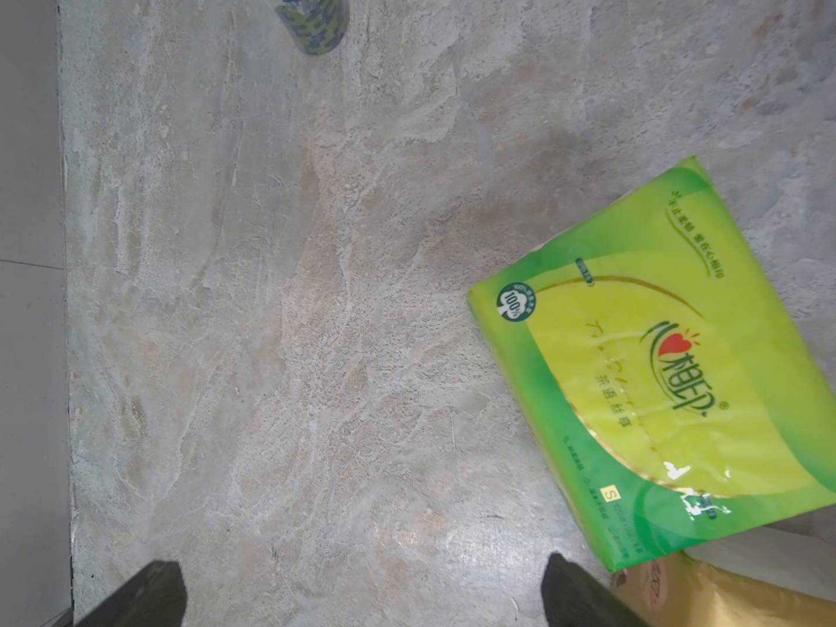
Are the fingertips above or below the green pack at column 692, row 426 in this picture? In the picture, the fingertips are below the green pack at column 692, row 426.
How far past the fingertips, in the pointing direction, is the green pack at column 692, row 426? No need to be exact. Approx. 6 cm.
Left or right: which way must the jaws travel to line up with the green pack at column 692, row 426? Hmm, right.
